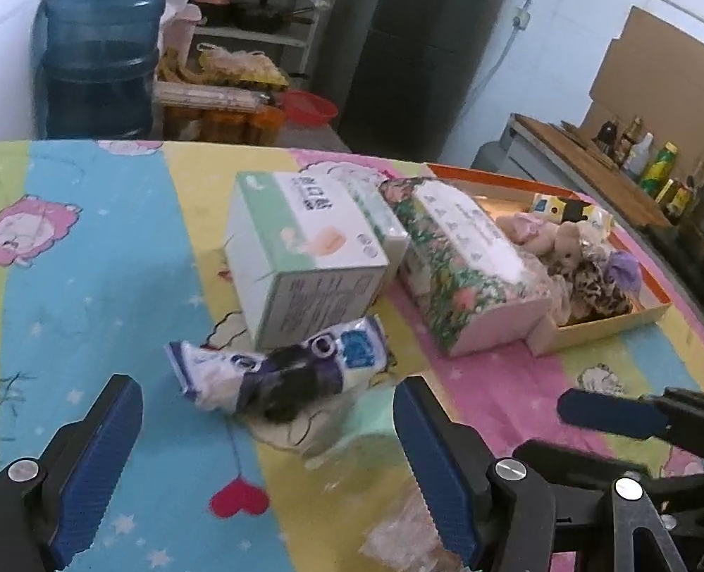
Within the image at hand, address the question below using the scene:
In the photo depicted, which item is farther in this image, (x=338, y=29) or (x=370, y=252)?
(x=338, y=29)

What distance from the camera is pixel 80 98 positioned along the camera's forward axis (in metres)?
0.724

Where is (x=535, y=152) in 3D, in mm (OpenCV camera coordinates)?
(617, -420, 1292)

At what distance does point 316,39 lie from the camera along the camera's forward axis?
81.64 inches

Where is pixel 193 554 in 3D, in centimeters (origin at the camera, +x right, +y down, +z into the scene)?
(-6.3, 11.9, 15.4)

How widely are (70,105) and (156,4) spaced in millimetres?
288

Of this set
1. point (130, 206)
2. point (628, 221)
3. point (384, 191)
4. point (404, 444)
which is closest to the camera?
point (404, 444)

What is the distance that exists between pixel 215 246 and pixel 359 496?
19.3cm

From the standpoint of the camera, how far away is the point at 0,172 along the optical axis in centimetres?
27.0

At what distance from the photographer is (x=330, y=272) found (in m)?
0.219

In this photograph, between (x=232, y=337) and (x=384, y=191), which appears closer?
(x=232, y=337)

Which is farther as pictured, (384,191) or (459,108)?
(459,108)

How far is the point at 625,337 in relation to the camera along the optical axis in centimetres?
40.3

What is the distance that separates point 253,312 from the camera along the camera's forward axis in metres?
0.241

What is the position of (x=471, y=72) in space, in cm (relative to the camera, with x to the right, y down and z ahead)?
(69.1, -112.6, 210.0)

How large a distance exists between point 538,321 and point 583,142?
4.637 ft

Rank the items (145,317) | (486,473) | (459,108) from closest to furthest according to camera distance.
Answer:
(486,473), (145,317), (459,108)

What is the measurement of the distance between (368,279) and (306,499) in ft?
0.390

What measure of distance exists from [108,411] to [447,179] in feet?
1.433

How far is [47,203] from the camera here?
266mm

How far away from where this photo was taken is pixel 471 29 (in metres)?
1.878

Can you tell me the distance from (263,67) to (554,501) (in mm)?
1572

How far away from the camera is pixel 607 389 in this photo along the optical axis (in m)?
0.333
